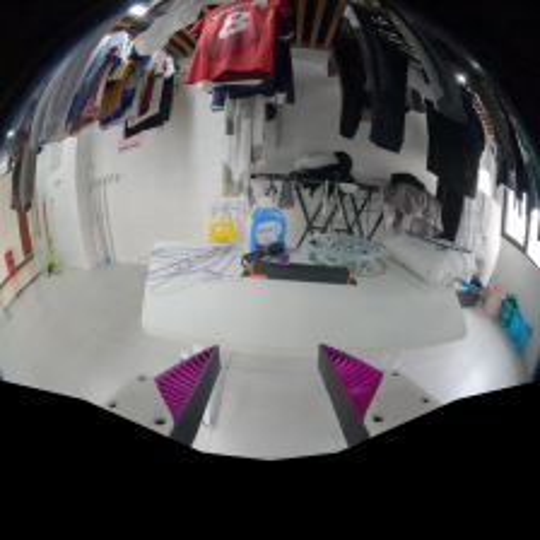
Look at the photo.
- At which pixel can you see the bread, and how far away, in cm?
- I don't see the bread anywhere in the frame.
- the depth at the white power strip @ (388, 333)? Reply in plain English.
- There isn't a white power strip in this view.
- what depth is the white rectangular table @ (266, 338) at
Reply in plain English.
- The depth is 43.0 centimeters.
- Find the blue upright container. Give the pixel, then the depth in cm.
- (268, 232), 83.4 centimeters
